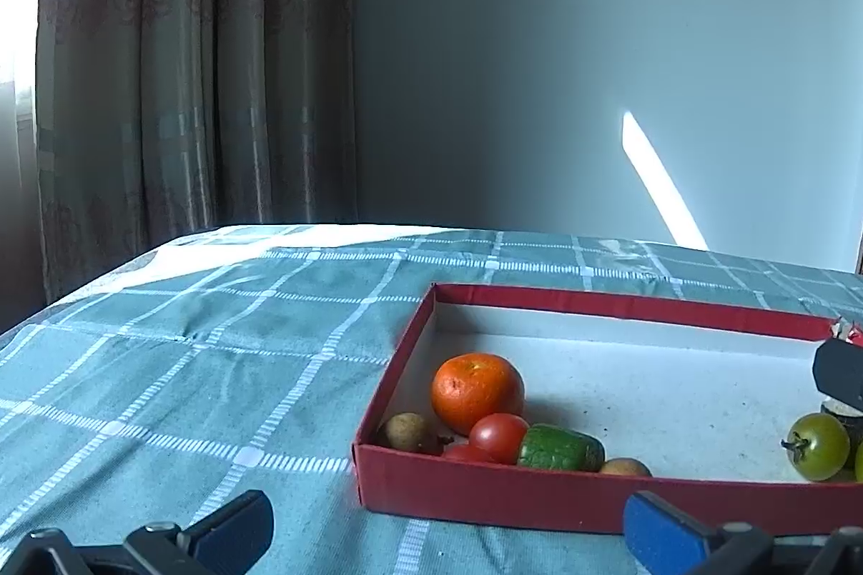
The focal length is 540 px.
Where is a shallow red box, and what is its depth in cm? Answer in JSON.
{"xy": [688, 388], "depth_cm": 29.8}
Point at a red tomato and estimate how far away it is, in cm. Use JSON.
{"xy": [498, 433], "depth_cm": 21.7}
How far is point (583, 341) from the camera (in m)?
0.350
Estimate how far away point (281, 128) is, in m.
1.089
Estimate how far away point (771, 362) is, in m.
0.329
